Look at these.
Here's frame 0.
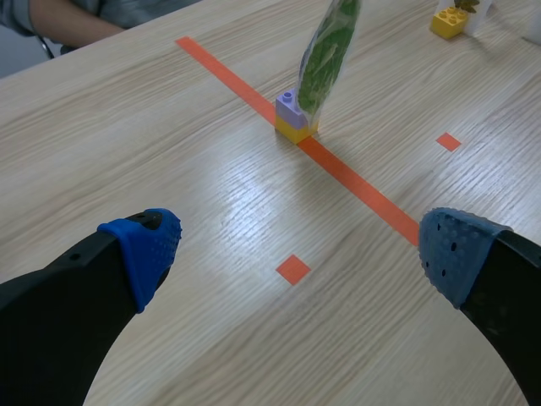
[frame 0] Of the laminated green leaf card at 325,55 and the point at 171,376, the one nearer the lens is the point at 171,376.
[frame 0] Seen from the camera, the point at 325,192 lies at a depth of 0.306 m.
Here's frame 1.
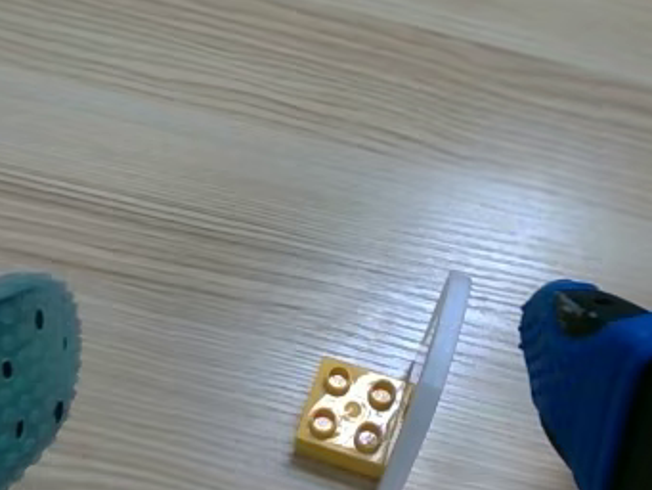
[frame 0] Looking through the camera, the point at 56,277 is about 0.067 m away.
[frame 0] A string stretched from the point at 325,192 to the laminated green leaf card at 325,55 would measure 0.115 m.
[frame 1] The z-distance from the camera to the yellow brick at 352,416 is 0.257 m.
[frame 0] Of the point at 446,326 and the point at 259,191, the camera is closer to the point at 446,326.
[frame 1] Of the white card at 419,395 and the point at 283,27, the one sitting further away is the point at 283,27.
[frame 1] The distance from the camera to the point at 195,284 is 0.297 m.
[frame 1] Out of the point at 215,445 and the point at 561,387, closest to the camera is the point at 561,387.
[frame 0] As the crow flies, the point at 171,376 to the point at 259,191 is 0.164 m.
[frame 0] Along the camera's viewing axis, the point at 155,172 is 0.315 m out.
